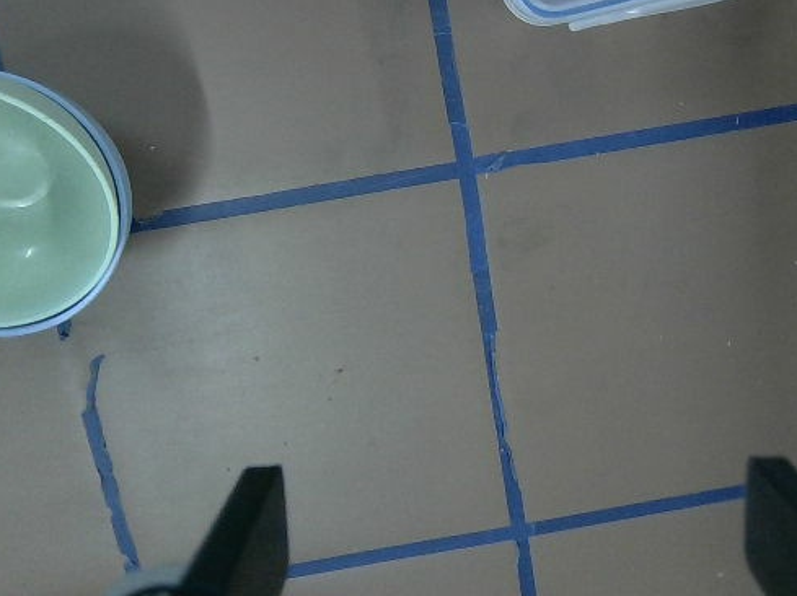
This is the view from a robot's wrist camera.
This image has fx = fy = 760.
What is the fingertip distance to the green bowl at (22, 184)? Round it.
Roughly 14 in.
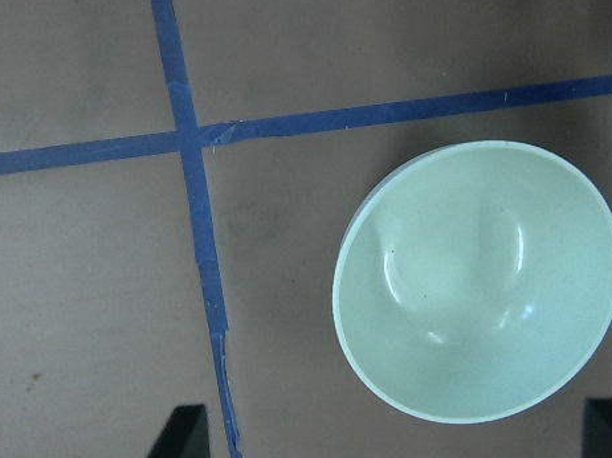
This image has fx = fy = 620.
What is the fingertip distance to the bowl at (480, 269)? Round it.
Roughly 7 in.
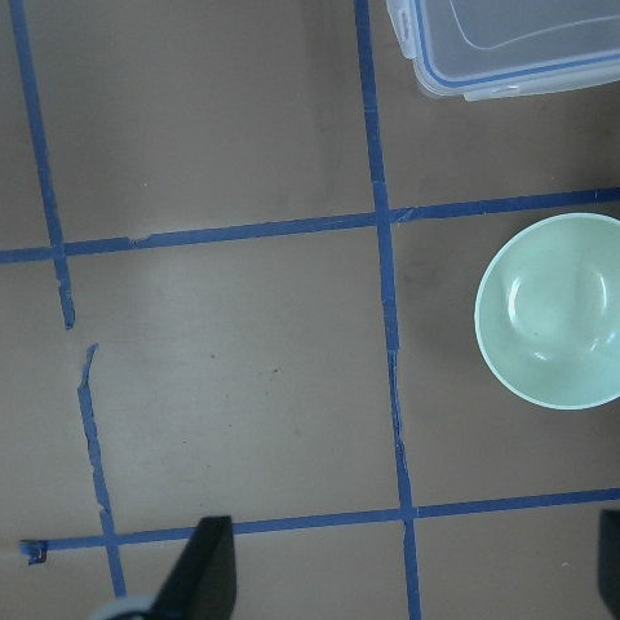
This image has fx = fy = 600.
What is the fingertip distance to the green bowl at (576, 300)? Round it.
Roughly 13 in.
